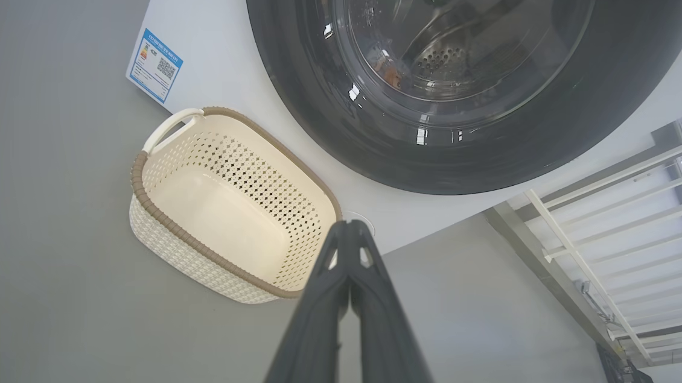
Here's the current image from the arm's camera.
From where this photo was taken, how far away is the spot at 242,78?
~43 cm.

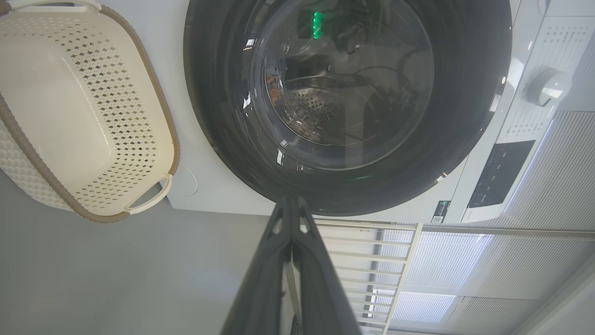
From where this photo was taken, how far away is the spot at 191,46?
~33 cm.

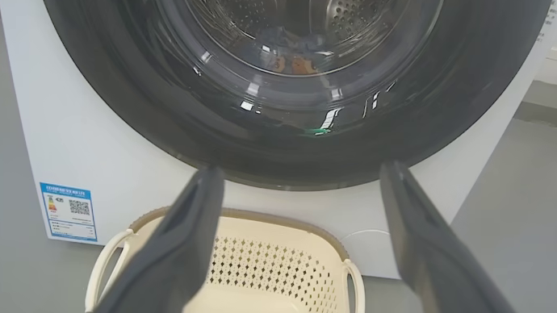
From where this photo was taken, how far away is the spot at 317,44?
~43 cm.

